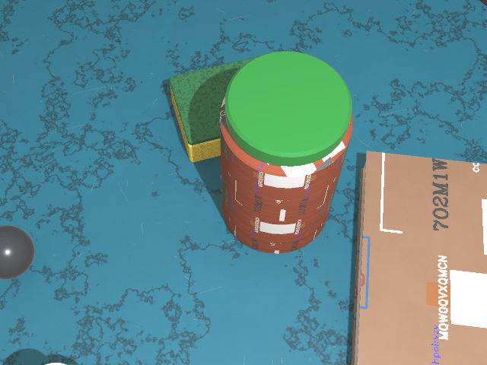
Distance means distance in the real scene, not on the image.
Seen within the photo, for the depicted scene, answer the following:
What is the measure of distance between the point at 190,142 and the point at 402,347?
218mm

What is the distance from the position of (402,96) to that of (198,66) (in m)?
0.181

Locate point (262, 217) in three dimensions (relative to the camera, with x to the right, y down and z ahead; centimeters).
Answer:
(1.3, 2.4, 47.8)

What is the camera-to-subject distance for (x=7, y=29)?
2.083 feet

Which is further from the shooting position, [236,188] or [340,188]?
[340,188]

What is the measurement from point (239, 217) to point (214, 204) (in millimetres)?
59

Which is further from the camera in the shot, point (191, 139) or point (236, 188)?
point (191, 139)

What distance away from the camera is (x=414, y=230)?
518 millimetres

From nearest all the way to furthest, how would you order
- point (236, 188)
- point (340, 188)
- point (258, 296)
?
point (236, 188), point (258, 296), point (340, 188)

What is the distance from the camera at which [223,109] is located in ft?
1.445

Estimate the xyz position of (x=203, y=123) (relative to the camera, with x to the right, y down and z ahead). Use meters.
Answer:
(-0.031, -0.046, 0.551)

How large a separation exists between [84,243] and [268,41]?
0.246m

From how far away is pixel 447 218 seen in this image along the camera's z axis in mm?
523

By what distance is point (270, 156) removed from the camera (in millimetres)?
409

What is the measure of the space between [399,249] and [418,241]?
0.054 ft

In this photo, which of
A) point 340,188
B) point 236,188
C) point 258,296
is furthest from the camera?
point 340,188

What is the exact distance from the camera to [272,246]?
0.520m

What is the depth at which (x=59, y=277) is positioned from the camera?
0.527m

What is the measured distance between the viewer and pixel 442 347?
1.568 ft

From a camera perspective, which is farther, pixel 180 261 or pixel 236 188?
pixel 180 261

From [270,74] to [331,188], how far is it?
0.091 metres

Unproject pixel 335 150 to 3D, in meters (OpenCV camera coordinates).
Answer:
(0.056, -0.019, 0.426)

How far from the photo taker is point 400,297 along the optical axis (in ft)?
1.619
